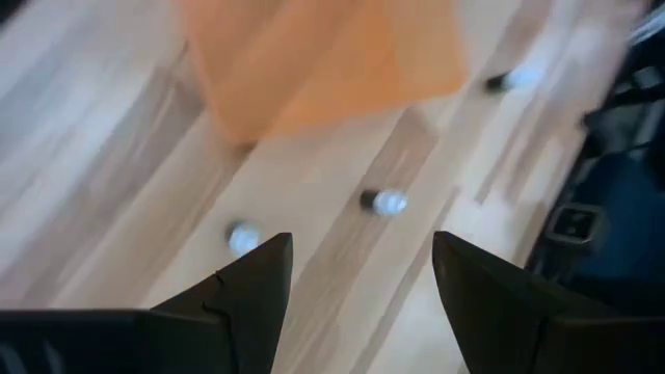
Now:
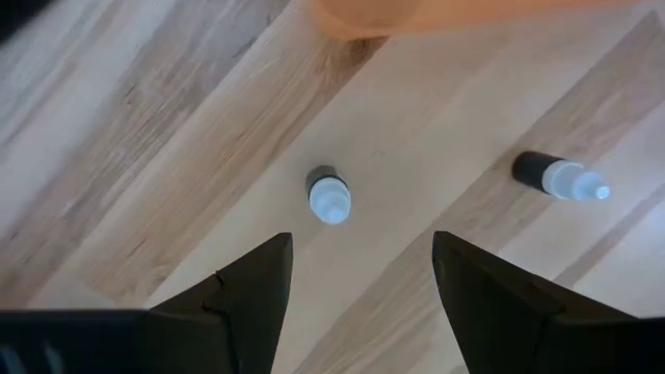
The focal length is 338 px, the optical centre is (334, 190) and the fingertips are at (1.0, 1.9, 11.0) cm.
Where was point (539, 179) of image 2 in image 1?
[373, 204]
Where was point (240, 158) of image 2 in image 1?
[172, 226]
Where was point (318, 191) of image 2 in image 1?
[235, 239]
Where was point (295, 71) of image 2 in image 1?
[204, 166]
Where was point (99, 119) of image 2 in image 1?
[56, 214]
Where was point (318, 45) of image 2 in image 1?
[216, 149]
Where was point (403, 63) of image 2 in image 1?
[274, 154]
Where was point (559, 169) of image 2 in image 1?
[381, 197]
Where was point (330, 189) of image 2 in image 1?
[243, 236]
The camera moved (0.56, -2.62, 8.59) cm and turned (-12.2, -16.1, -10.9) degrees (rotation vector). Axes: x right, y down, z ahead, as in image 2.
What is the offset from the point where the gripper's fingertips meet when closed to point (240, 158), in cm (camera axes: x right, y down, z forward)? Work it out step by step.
Same point in image 1: (172, 226)
Lens distortion: small
With the camera's turn undone = (172, 226) rotated by (12.2, 16.1, 10.9) degrees = (279, 133)
Shift in x = 279 - 240 = 39 px
Pixels from centre = 279 - 334 = -55 px
Depth = (focal length * move right - pixels from centre * move ahead) / shift = (338 * 0.56 - (-55) * 8.59) / 39 = (189.28 - (-472.45)) / 39 = 661.73 / 39 = 17.0 cm
Right of the camera = (x - centre x) * depth / focal length = (240 - 334) * 17.0 / 338 = -4.7 cm
Down from the camera = (y - centre y) * depth / focal length = (158 - 190) * 17.0 / 338 = -1.6 cm
From the fingertips = (right, down, depth) - fingertips = (-4.7, -1.6, 17.0) - (1.0, 1.9, 11.0) = (-5.7, -3.5, 6.0) cm
Is that point where the fingertips would close? no
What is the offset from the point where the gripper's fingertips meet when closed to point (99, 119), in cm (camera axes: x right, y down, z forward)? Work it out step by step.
Same point in image 1: (56, 214)
Lens distortion: small
With the camera's turn undone = (56, 214) rotated by (12.2, 16.1, 10.9) degrees = (191, 106)
Shift in x = 191 - 99 = 92 px
Pixels from centre = 191 - 334 = -143 px
Depth = (focal length * move right - pixels from centre * move ahead) / shift = (338 * 0.56 - (-143) * 8.59) / 92 = (189.28 - (-1228.37)) / 92 = 1417.65 / 92 = 15.4 cm
Right of the camera ~ -10.9 cm
Down from the camera ~ -3.3 cm
From the fingertips = (right, down, depth) - fingertips = (-10.9, -3.3, 15.4) - (1.0, 1.9, 11.0) = (-11.9, -5.2, 4.4) cm
Is that point where the fingertips would close? no
